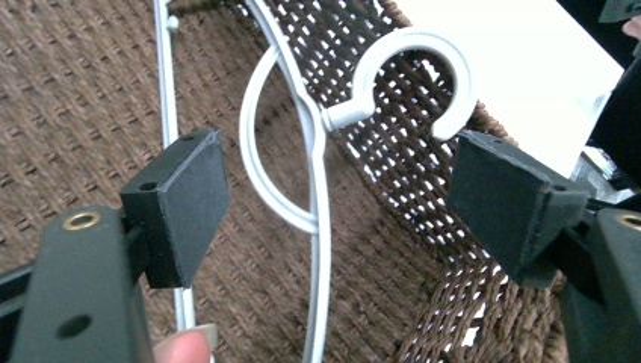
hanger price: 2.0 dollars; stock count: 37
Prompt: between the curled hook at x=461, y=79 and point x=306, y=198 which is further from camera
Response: point x=306, y=198

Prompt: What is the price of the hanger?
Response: The hanger's price is 2.0 dollars.

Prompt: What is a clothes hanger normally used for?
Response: It is used for hanging up clothes, usually on a rail or hook.

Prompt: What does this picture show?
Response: A white plastic hanger with a curled hook lies on brown woven wicker, between the dark jaws of a gripper.

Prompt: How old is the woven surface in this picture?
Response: I can't tell its age from the photo.

